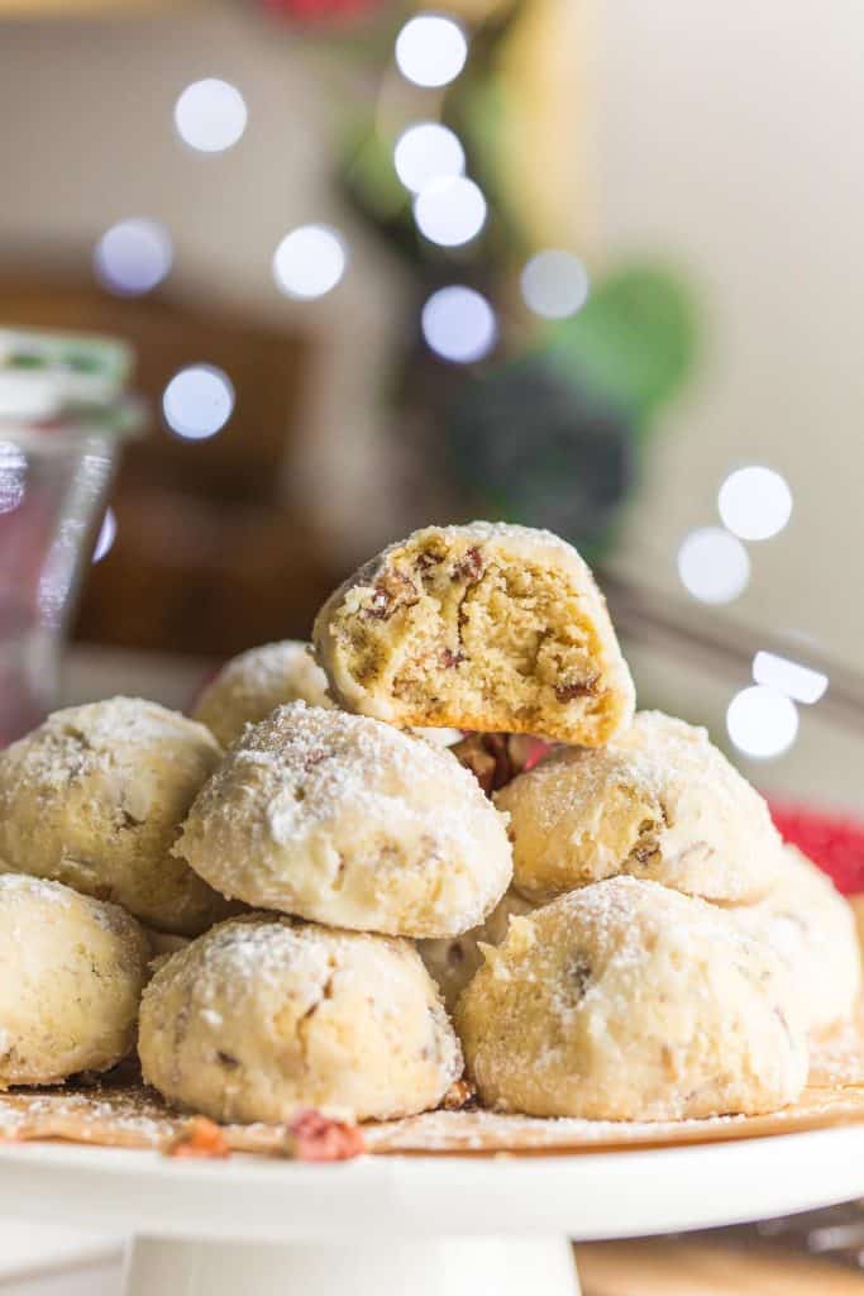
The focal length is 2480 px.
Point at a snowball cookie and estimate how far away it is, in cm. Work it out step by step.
Pixel: (633, 1013)
Endpoints: (459, 1003), (803, 1023)
Apparent size = sqrt((803 - 459)**2 + (1023 - 1003)**2) = 345 px
Real size ~ 4.0 cm
Distance = focal length * real size / apparent size = 2480 * 4.0 / 345 = 28.8 cm
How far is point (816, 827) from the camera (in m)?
0.363
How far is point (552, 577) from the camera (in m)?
0.304
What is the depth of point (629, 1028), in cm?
28.4
